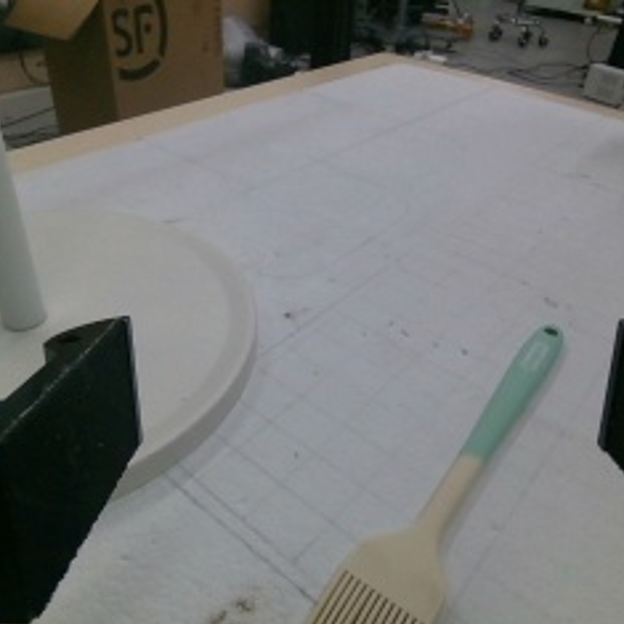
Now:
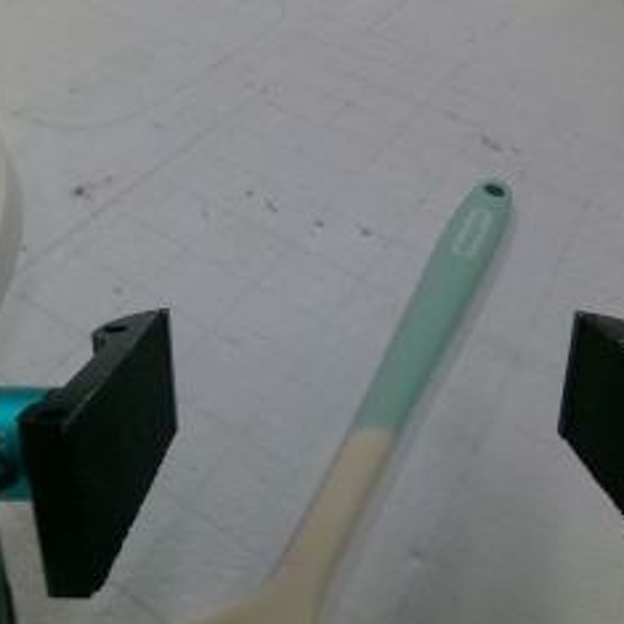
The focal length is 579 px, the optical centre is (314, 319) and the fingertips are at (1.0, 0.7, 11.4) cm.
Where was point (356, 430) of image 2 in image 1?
[460, 458]
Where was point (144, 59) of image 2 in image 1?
[319, 236]
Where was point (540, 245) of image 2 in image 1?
[582, 368]
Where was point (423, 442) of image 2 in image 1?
[501, 471]
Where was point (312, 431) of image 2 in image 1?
[433, 457]
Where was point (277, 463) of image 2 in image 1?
[413, 472]
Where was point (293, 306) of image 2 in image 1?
[420, 391]
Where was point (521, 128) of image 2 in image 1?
[573, 293]
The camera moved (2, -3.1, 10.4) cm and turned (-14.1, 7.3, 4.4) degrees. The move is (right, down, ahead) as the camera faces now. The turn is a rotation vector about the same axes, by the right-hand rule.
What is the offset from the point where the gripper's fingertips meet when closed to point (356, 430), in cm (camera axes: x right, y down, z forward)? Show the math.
Same point in image 1: (460, 458)
Lens distortion: small
Corrected for the turn = (460, 458) rotated by (14.1, -7.3, -4.4) degrees = (385, 303)
Shift in y = 303 − 430 = -127 px
Pixels from centre = 303 − 319 = -16 px
Depth = (focal length × move down − pixels from centre × move ahead) / shift = (579 × (-3.1) − (-16) × 10.4) / (-127) = (-1794.9 − (-166.4)) / (-127) = -1628.5 / (-127) = 12.8 cm
Right of the camera = (x − centre x) × depth / focal length = (356 − 314) × 12.8 / 579 = 0.9 cm
Down from the camera = (y − centre y) × depth / focal length = (430 − 319) × 12.8 / 579 = 2.5 cm
Offset = (right, down, depth) − fingertips = (0.9, 2.5, 12.8) − (1.0, 0.7, 11.4) = (-0.1, 1.8, 1.4) cm
Between the fingers? no
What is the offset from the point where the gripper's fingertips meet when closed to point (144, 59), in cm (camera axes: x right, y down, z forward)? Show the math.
Same point in image 1: (319, 236)
Lens distortion: small
Corrected for the turn = (319, 236) rotated by (14.1, -7.3, -4.4) degrees = (230, 83)
Shift in x = 230 − 144 = 86 px
Pixels from centre = 230 − 314 = -84 px
Depth = (focal length × move right − pixels from centre × move ahead) / shift = (579 × 2 − (-84) × 10.4) / 86 = (1158 − (-873.6)) / 86 = 2031.6 / 86 = 23.6 cm
Right of the camera = (x − centre x) × depth / focal length = (144 − 314) × 23.6 / 579 = -6.9 cm
Down from the camera = (y − centre y) × depth / focal length = (59 − 319) × 23.6 / 579 = -10.6 cm
Offset = (right, down, depth) − fingertips = (-6.9, -10.6, 23.6) − (1.0, 0.7, 11.4) = (-7.9, -11.3, 12.2) cm
Between the fingers? no
